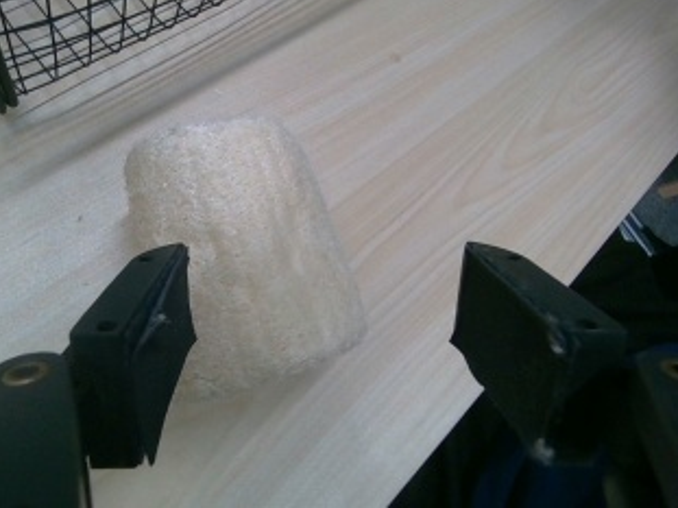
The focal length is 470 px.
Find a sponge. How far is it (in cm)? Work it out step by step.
Pixel: (253, 251)
Edge pixels: (186, 126), (283, 380)
Size in pixels = sqrt((283 - 186)^2 + (380 - 126)^2) = 272 px
Real size: about 7.6 cm
Depth = focal length * real size / size in pixels = 470 * 7.6 / 272 = 13.1 cm
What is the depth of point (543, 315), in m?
0.072
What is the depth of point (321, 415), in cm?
18.5
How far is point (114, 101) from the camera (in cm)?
18.6
